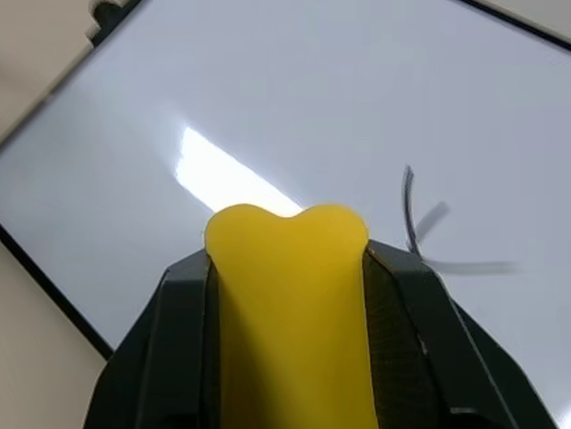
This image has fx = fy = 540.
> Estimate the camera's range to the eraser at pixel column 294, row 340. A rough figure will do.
90 millimeters
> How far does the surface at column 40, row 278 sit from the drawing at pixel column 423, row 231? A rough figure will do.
152 millimeters
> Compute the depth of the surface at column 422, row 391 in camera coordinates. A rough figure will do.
67 millimeters
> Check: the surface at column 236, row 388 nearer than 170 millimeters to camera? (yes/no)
yes
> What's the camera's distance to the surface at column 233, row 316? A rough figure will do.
91 millimeters
